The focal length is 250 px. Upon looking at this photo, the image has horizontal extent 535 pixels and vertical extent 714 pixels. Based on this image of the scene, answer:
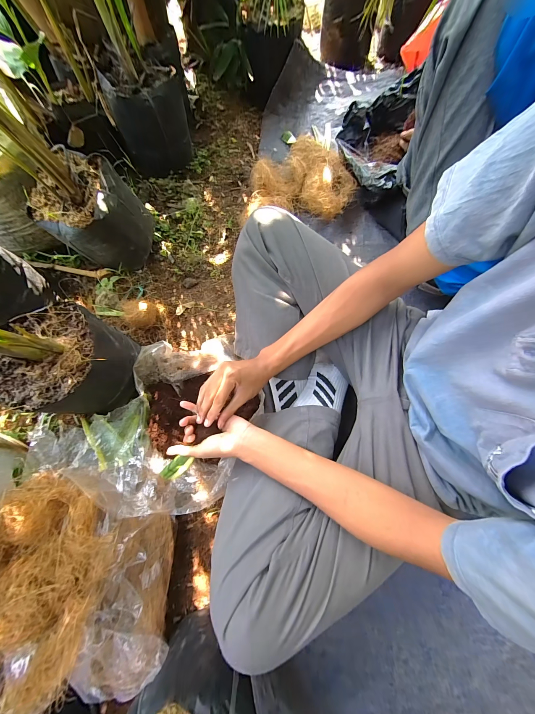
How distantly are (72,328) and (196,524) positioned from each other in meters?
0.46

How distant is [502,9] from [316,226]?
420 mm

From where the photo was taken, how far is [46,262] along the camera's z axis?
0.65m

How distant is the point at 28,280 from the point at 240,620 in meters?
0.73

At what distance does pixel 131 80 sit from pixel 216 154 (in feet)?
0.83

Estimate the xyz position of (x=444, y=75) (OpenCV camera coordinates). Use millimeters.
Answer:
(272, -434, 385)

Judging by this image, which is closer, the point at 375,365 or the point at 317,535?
the point at 317,535

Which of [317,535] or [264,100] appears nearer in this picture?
[317,535]

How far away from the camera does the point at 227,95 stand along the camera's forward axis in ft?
2.85

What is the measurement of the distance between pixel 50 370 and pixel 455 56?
2.654 ft

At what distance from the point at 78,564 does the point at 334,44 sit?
5.282ft

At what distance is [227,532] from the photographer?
38.6 centimetres

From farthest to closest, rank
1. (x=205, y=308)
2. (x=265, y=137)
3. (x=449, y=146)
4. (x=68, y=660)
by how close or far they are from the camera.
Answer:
(x=265, y=137) → (x=205, y=308) → (x=449, y=146) → (x=68, y=660)

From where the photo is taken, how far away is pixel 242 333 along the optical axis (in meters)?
0.56

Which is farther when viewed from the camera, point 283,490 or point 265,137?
point 265,137

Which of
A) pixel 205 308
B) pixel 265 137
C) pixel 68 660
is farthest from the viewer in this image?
pixel 265 137

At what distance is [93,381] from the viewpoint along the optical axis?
0.46 m

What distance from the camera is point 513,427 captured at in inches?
10.58

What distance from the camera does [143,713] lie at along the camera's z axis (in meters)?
0.31

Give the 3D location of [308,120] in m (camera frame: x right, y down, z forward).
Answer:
(0.143, -0.819, 0.864)

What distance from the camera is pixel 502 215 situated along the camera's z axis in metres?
0.24

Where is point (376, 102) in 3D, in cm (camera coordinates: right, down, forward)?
(32.8, -76.1, 74.8)

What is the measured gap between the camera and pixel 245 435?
0.42 metres
